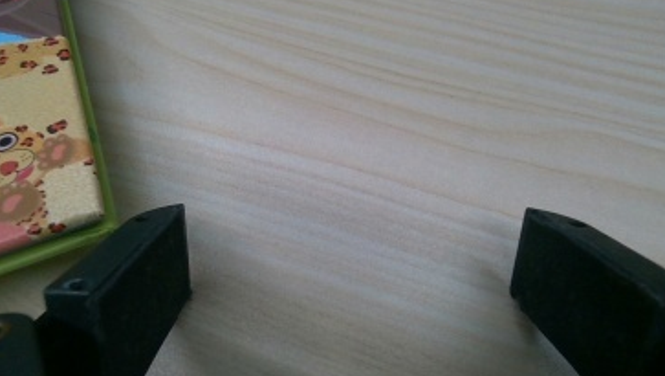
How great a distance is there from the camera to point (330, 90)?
13.4cm

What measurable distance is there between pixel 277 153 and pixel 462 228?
57 mm

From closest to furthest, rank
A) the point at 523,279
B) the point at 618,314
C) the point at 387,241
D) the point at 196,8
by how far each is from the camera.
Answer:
the point at 618,314 → the point at 523,279 → the point at 387,241 → the point at 196,8

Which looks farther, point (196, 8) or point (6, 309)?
point (196, 8)

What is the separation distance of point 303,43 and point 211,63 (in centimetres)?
3.4

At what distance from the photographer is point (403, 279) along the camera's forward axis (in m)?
0.102

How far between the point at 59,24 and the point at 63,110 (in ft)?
0.104

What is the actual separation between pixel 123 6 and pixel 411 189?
0.432 ft

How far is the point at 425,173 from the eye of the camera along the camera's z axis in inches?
4.68

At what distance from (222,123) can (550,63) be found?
11.6 cm

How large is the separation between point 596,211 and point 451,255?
0.147ft

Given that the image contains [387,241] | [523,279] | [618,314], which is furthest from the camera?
[387,241]

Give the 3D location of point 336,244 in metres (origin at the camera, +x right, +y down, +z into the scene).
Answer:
(0.001, 0.015, 0.106)

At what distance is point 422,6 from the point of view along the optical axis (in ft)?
0.522

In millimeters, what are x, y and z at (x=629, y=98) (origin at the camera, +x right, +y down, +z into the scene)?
(99, -30, 138)

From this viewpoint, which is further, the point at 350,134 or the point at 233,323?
the point at 350,134

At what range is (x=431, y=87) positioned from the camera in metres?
0.137

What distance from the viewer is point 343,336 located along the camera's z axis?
0.309 ft

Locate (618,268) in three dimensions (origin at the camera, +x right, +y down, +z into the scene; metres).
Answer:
(0.045, 0.013, 0.064)

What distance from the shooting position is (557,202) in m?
0.116

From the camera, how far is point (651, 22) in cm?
15.9

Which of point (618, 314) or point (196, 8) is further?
point (196, 8)

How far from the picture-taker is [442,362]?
9.2cm
